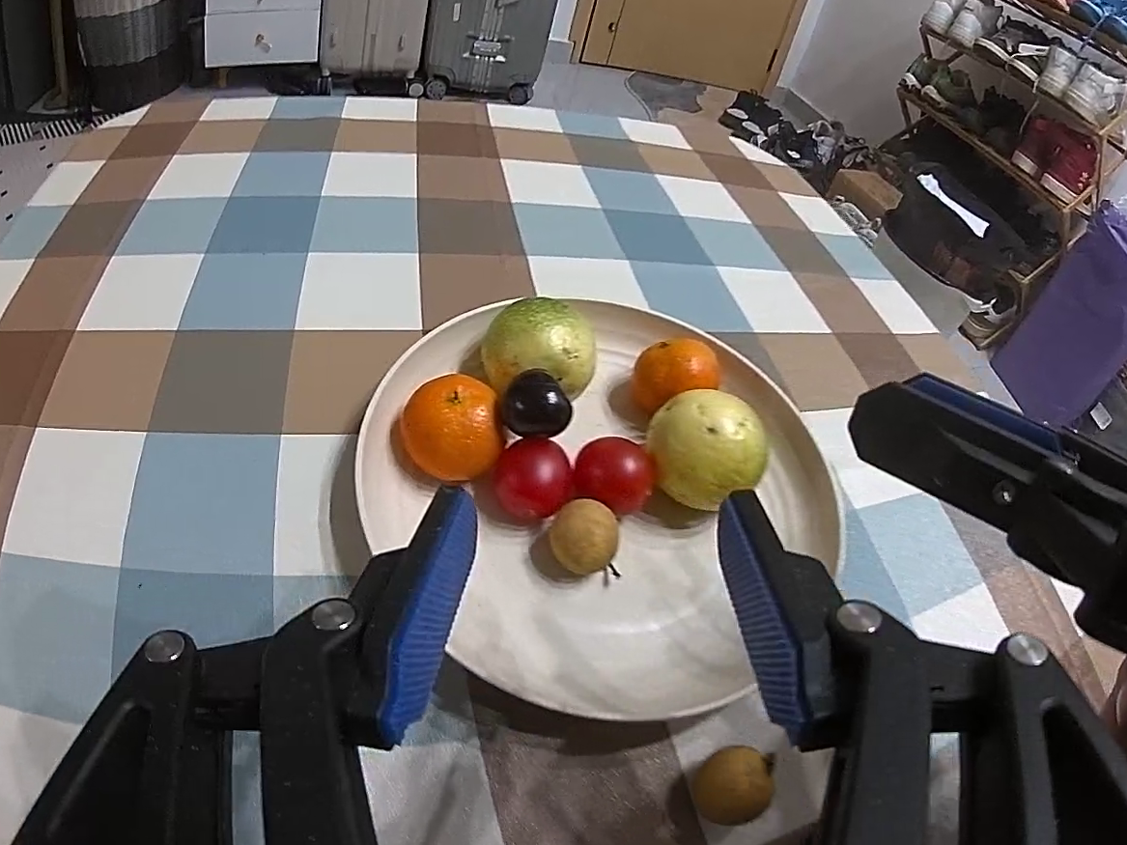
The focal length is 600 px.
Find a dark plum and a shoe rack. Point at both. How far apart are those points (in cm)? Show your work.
Dark plum: pixel (534, 404), depth ≈ 21.5 cm
Shoe rack: pixel (1029, 70), depth ≈ 104.8 cm
Gap across the image ≈ 128.5 cm
Depth gap = 104.8 - 21.5 = 83.3 cm
Total distance = sqrt(gap across the image^2 + depth gap^2) = sqrt(128.5^2 + 83.3^2) = 153.1 cm
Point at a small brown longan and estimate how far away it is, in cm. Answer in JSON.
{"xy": [585, 536], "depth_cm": 20.1}
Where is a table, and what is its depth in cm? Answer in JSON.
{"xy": [228, 283], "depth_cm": 27.8}
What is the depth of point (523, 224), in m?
0.385
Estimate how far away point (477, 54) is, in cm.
151.9
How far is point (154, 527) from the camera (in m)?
0.176
